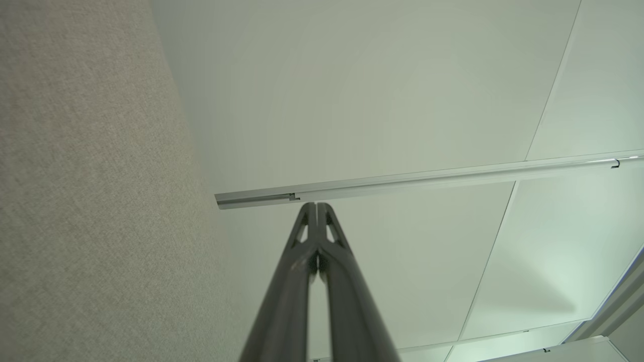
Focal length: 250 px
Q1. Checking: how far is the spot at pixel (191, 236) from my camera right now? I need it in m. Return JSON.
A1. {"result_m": 0.312}

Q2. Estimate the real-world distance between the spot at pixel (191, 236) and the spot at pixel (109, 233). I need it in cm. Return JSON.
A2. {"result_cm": 13.1}

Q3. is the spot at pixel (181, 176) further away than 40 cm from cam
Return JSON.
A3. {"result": false}

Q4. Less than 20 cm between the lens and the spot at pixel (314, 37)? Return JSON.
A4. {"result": false}

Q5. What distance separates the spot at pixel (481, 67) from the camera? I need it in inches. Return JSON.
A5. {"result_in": 19.2}

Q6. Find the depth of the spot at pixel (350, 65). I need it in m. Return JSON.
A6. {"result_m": 0.486}

